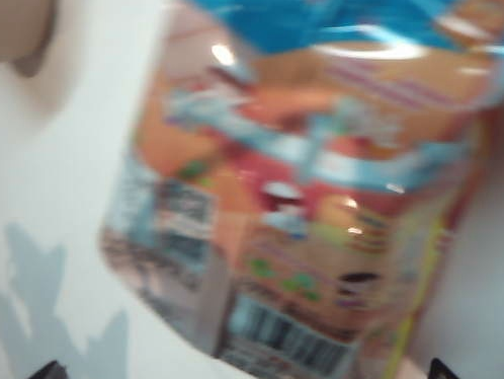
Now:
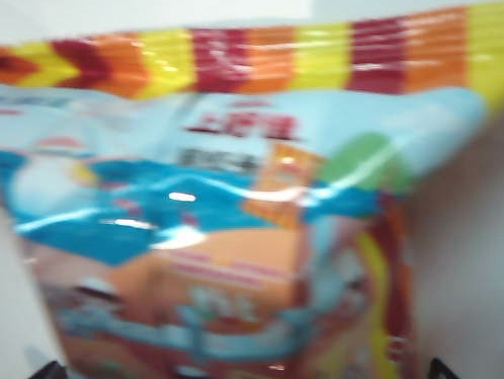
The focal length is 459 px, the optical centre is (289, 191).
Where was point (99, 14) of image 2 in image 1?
out of view
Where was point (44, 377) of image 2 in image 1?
on the gripper
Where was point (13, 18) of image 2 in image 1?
out of view
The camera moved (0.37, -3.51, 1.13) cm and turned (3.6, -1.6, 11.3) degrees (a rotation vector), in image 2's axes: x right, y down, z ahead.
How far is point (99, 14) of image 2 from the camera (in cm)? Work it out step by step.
Match in image 1: out of view, so can't triangulate
Depth ~ 18.6 cm
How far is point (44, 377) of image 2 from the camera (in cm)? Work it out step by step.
Match in image 1: it moves with the camera, so can't triangulate
Depth ~ 8.4 cm
